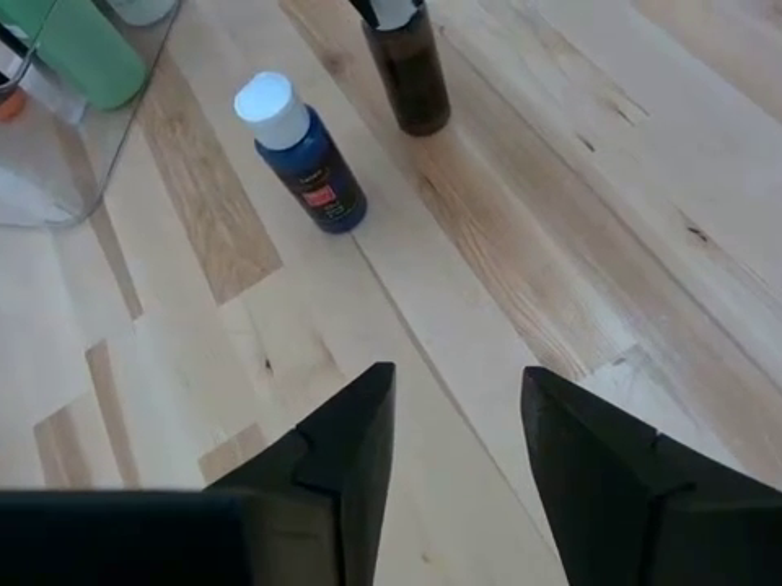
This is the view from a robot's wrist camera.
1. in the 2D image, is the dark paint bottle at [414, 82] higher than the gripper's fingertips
Yes.
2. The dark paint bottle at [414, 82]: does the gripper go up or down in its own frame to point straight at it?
To aim directly at the dark paint bottle at [414, 82], the end effector must shift, in its own frame, up.
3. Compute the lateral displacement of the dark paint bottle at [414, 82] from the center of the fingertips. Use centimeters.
The left/right displacement of the dark paint bottle at [414, 82] relative to the tool tip is 1.1 cm to the left.
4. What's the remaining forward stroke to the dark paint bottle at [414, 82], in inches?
The remaining forward travel before the fingers are even with the dark paint bottle at [414, 82] is 7.9 in.
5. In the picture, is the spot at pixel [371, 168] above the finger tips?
Yes.
